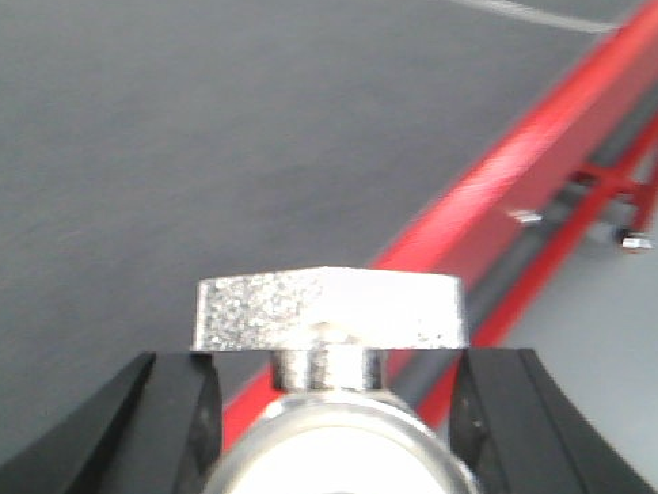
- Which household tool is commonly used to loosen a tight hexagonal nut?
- A wrench
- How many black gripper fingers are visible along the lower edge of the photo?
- There are two black gripper fingers visible.
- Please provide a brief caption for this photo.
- Shiny metal part near a red-framed surface
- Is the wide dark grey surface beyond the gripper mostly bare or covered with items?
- The dark grey surface is mostly bare.
- Along the viewing direction, how far away is the conveyor at (110, 124), in centimetres?
- The conveyor at (110, 124) sits 58.8 centimeters from the camera.
- From this vantage point, how far off is the spot at (468, 190), in centimetres?
- From where the picture was taken, the spot at (468, 190) is about 49.4 centimeters away.
